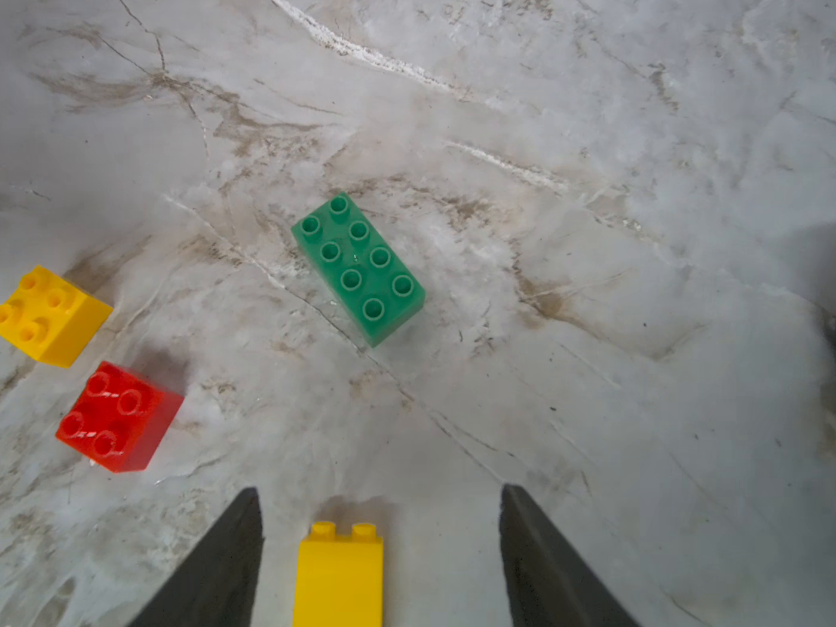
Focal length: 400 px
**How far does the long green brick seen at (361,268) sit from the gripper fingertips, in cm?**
10.4 centimetres

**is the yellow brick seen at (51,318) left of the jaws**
yep

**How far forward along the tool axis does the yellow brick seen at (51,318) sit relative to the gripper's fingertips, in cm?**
8.9 centimetres

